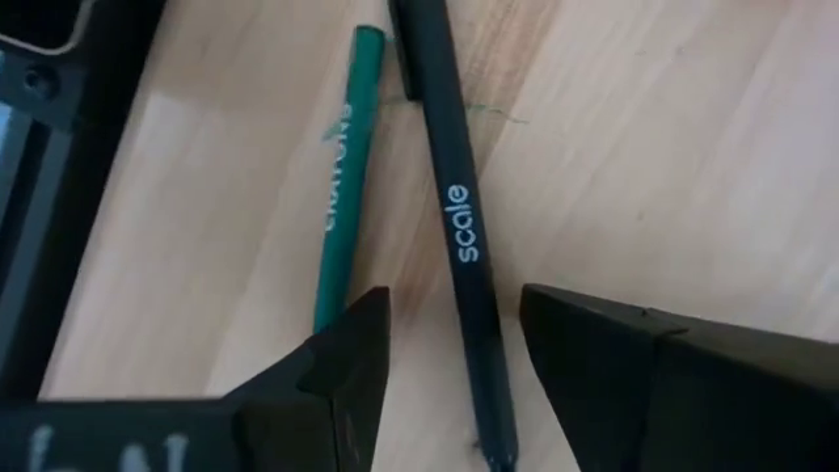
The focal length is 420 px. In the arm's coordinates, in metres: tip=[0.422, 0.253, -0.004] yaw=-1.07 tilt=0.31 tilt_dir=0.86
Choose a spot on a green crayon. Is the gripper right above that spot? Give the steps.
Green crayon: at (344, 171)
Going straight down, the gripper lands at: (461, 303)
Offset right in the image ≈ -0.027 m
Offset up in the image ≈ 0.033 m
Image right, in the arm's axes = (cos(yaw), sin(yaw)) = (cos(-1.07), sin(-1.07)) = (0.480, -0.877)
Image up, in the arm's axes = (-sin(yaw), cos(yaw)) = (0.877, 0.480)
Move = offset right * image right + offset up * image up = -0.027 * (0.480, -0.877) + 0.033 * (0.877, 0.480) = (0.016, 0.040) m
Goal = tip + move = (0.422, 0.253) + (0.016, 0.040) = (0.438, 0.293) m
Distance to move = sqrt(0.016^2 + 0.040^2) = 0.043 m
Lined up (within 0.02 m)? 0.043 >= 0.02, so no
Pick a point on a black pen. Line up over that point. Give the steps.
Black pen: at (451, 197)
Going straight down, the gripper lands at: (461, 303)
Offset right in the image ≈ -0.002 m
Offset up in the image ≈ 0.027 m
Image right, in the arm's axes = (cos(yaw), sin(yaw)) = (cos(-1.07), sin(-1.07)) = (0.480, -0.877)
Image up, in the arm's axes = (-sin(yaw), cos(yaw)) = (0.877, 0.480)
Move = offset right * image right + offset up * image up = -0.002 * (0.480, -0.877) + 0.027 * (0.877, 0.480) = (0.023, 0.015) m
Goal = tip + move = (0.422, 0.253) + (0.023, 0.015) = (0.445, 0.268) m
Distance to move = sqrt(0.023^2 + 0.015^2) = 0.027 m
Lined up already (within 0.02 m)? 0.027 >= 0.02, so no
